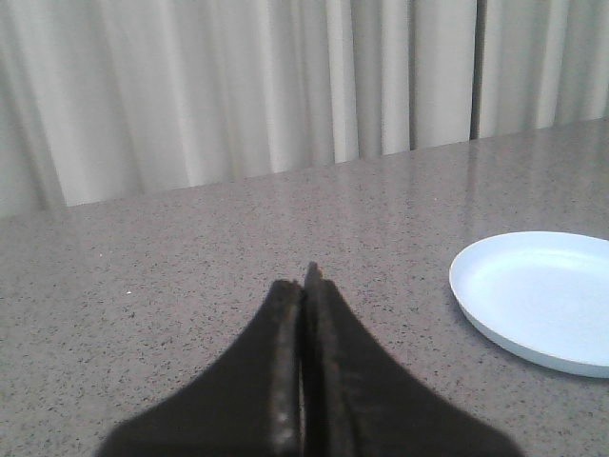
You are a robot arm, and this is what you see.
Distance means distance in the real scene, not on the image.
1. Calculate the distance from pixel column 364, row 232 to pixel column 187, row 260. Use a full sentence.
From pixel column 364, row 232 to pixel column 187, row 260 it is 20.2 cm.
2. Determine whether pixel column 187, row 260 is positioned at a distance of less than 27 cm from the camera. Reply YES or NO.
NO
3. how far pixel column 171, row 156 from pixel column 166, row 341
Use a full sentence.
The actual distance between pixel column 171, row 156 and pixel column 166, row 341 is close to 38.9 cm.
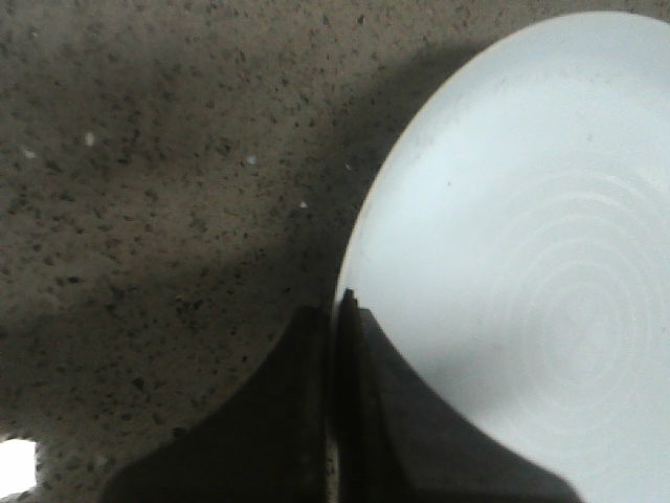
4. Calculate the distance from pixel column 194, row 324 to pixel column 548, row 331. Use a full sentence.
From pixel column 194, row 324 to pixel column 548, row 331 it is 11.6 cm.
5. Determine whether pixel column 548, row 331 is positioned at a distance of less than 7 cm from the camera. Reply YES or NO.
NO
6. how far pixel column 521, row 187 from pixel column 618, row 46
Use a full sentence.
The actual distance between pixel column 521, row 187 and pixel column 618, row 46 is close to 5.4 cm.
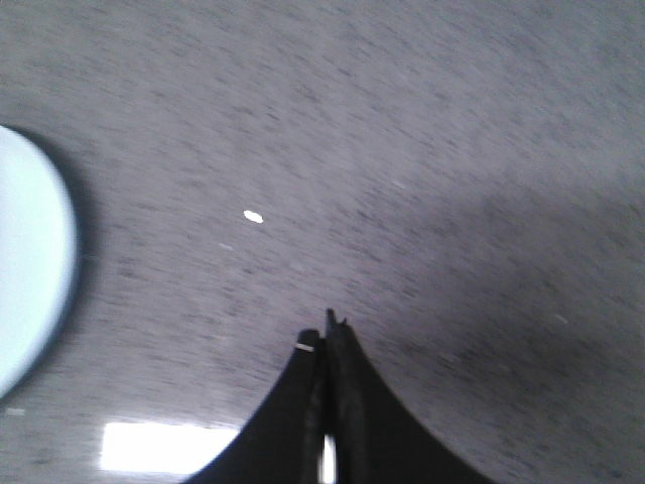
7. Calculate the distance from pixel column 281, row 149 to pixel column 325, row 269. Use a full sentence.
From pixel column 281, row 149 to pixel column 325, row 269 it is 7.6 cm.
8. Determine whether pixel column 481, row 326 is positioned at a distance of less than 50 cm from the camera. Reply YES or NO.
YES
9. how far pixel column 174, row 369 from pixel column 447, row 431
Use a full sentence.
The actual distance between pixel column 174, row 369 and pixel column 447, row 431 is close to 14.4 cm.
